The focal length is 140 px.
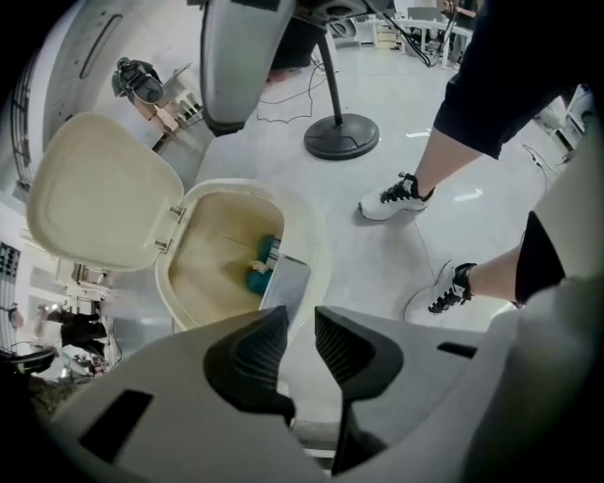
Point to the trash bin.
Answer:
(309,232)

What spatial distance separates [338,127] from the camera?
0.550m

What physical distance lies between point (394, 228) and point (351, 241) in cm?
13.8

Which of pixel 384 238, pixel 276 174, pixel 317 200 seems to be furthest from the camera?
pixel 276 174

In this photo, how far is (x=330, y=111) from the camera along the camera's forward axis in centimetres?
68.3

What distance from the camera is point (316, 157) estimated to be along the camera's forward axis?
0.556 metres

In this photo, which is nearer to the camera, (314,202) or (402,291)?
(402,291)

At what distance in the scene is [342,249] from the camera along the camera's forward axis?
1.347 feet

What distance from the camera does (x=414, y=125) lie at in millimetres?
479

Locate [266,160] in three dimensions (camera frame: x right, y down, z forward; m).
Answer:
(-0.171, -0.395, 0.649)

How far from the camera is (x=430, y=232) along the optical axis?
0.344 metres

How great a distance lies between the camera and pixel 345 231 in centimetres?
42.5

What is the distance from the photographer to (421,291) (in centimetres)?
30.3

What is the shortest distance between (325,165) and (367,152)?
184 millimetres

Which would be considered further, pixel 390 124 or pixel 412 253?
pixel 390 124

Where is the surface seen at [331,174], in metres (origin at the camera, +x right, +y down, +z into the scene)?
(0.117, -0.247, 0.509)

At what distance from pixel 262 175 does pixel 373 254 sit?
55.9 centimetres

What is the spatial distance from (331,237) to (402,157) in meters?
0.450
